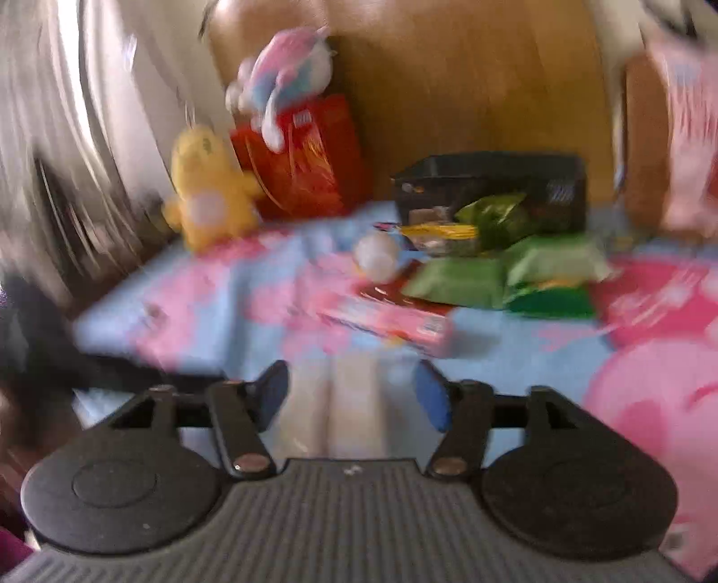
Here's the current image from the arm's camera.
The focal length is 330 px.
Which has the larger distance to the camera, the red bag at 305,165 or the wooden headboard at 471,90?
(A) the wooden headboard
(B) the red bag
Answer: B
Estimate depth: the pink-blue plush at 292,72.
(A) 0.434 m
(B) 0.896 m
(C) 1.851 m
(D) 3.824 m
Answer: A
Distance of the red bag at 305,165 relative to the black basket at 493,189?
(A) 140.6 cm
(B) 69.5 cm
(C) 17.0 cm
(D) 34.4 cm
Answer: D
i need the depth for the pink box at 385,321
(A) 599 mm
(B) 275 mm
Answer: B
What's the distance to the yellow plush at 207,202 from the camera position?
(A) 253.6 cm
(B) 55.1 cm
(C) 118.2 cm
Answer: B
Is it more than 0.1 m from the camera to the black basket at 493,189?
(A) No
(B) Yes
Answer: B
